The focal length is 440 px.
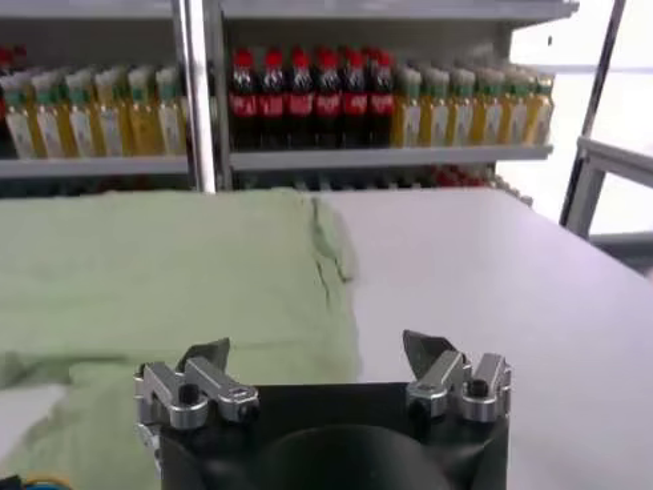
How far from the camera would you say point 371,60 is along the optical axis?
45.11 inches

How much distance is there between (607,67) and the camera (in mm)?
1077

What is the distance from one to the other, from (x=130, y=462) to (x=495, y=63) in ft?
4.638

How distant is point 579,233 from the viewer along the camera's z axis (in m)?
1.150

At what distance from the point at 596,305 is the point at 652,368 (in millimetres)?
81

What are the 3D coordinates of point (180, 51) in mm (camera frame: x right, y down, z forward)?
(-315, -415, 936)

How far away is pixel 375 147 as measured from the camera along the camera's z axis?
1.194 m

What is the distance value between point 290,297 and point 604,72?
1087mm

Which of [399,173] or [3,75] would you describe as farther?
[399,173]

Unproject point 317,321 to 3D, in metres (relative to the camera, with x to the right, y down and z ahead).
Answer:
(-0.008, 0.062, 0.355)

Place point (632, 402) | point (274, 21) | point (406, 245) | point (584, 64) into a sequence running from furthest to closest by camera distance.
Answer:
1. point (584, 64)
2. point (274, 21)
3. point (406, 245)
4. point (632, 402)

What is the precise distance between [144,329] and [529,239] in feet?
1.390

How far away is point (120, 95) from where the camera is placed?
3.551 feet

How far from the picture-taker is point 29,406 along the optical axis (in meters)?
0.264

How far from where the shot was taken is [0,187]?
1.280 meters

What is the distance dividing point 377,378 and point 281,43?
1.280m

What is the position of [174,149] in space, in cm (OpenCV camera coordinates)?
(-38.6, -24.1, 110.6)

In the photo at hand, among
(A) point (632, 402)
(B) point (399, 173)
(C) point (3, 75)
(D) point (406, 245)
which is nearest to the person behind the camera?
(A) point (632, 402)

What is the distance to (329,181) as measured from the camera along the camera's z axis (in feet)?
4.508

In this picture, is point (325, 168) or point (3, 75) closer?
point (3, 75)

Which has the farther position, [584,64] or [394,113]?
[584,64]

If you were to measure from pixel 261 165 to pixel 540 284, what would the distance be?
2.751 ft

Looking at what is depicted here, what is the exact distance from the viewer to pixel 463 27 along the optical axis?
1.431m
